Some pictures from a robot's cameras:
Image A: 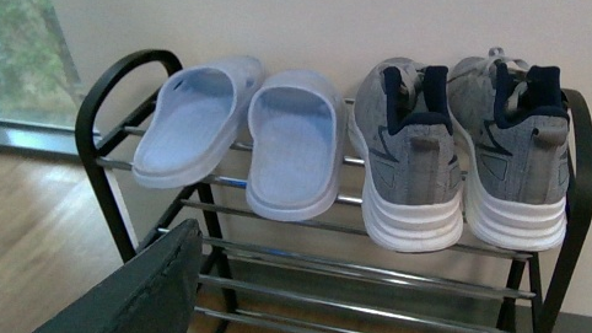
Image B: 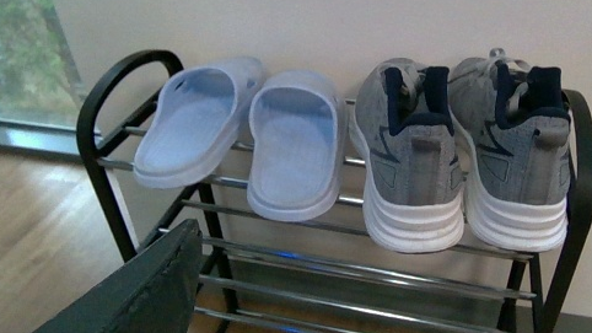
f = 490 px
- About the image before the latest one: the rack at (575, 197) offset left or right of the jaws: 140 millimeters right
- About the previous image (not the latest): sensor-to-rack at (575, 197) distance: 346 millimeters
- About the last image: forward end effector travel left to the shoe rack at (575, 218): 193 millimeters
